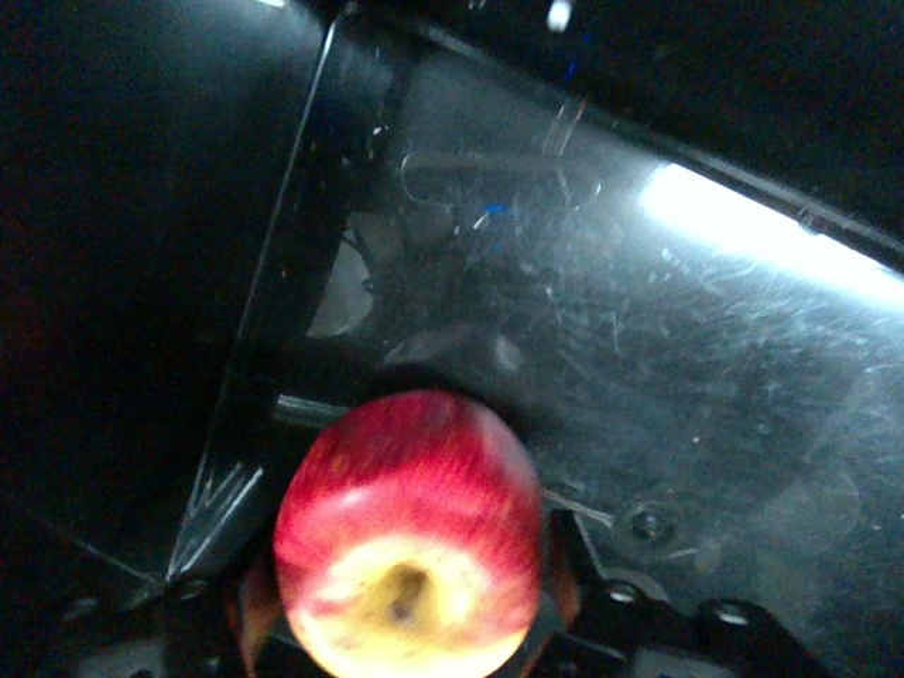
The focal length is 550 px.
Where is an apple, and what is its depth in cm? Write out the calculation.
Pixel: (410, 536)
Edge pixels: (274, 533), (543, 533)
Apparent size = 543 - 274 = 269 px
True size ≈ 6.5 cm
Distance from the camera = focal length × true size / apparent size = 550 × 6.5 / 269 = 13.3 cm
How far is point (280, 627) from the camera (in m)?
0.21
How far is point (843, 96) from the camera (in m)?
0.13
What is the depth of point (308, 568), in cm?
12.5
